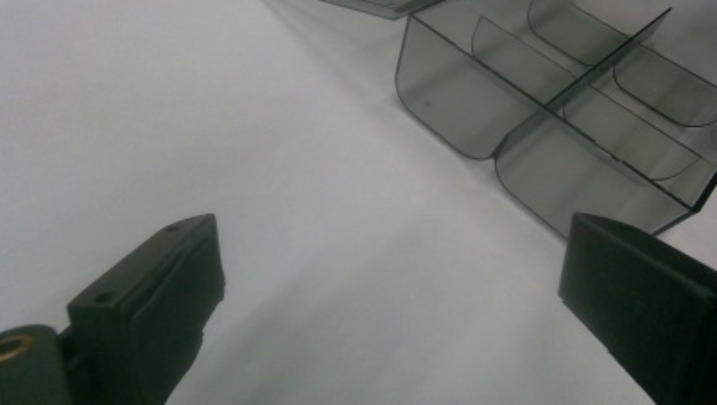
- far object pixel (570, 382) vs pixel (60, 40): pixel (60, 40)
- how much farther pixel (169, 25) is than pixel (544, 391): 7 centimetres
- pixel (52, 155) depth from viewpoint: 15 centimetres
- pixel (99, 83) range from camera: 18 centimetres
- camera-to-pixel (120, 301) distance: 6 centimetres
